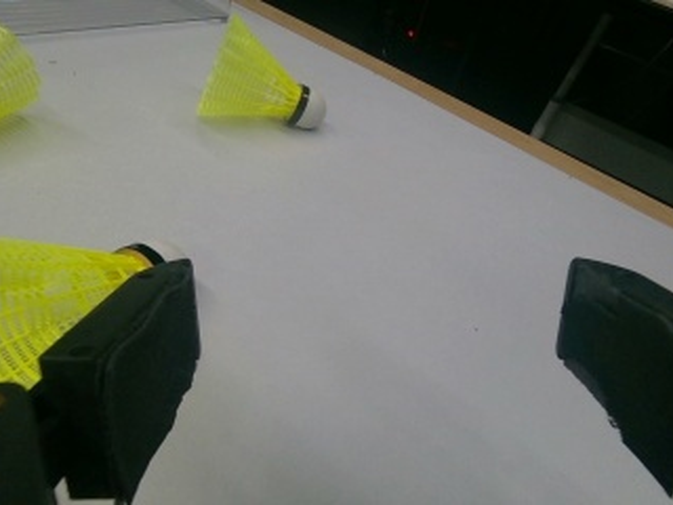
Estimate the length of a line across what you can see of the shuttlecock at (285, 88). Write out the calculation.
Actual span ≈ 7.3 cm
Edges: (215, 63), (324, 103)
Span in the image = √((324 − 215)² + (103 − 63)²) = 116 px
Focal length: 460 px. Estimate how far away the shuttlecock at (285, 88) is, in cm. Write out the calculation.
Depth = focal length × actual span / span in the image = 460 × 7.3 / 116 = 28.9 cm
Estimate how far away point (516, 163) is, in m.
0.36
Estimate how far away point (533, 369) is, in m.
0.21
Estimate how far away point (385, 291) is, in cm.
22.0
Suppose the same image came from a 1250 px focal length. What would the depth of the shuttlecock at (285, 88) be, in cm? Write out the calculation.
Depth = focal length × actual span / span in the image = 1250 × 7.3 / 116 = 78.7 cm
